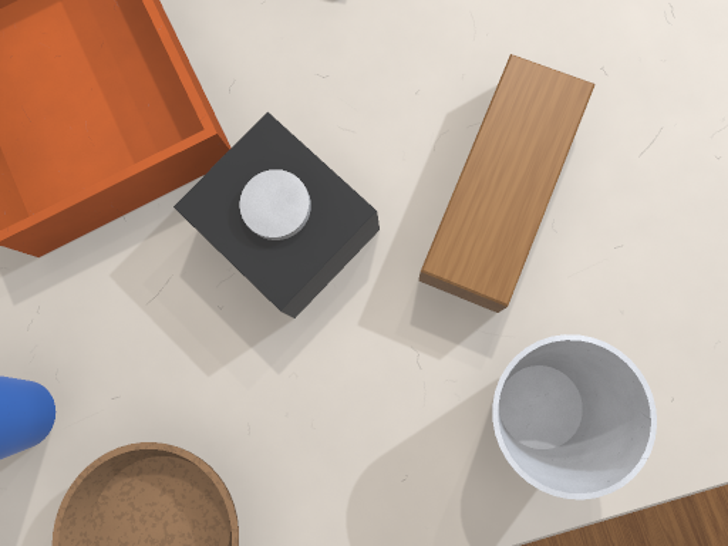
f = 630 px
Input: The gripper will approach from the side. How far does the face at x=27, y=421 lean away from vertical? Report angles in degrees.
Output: Roughly 6°.
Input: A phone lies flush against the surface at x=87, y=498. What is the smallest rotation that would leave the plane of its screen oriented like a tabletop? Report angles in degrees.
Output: Roughly 71°.
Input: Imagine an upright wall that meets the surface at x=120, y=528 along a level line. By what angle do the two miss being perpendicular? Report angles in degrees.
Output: Roughly 0°.
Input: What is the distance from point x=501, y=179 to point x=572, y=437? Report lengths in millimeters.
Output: Roughly 172 mm.
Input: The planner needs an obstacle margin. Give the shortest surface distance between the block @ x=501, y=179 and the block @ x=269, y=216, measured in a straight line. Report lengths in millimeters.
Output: Roughly 39 mm.
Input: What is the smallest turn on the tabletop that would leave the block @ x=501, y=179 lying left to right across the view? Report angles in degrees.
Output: Roughly 67°.
